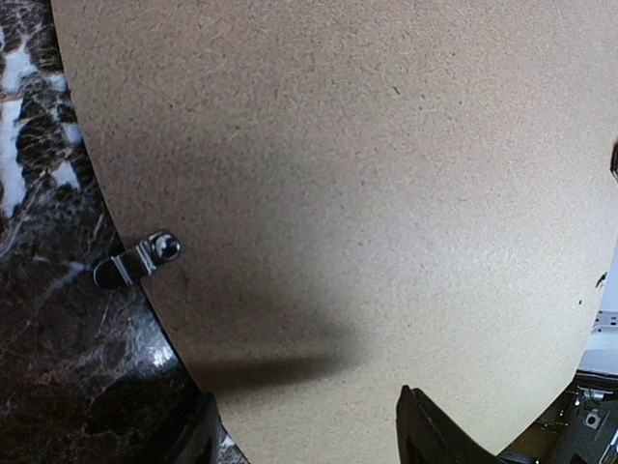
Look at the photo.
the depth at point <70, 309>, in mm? 65
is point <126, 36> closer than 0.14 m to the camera Yes.
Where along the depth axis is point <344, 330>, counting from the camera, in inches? 4.1
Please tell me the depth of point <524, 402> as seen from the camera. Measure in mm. 197
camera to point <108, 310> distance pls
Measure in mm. 72
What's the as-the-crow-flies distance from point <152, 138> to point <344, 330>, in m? 0.080
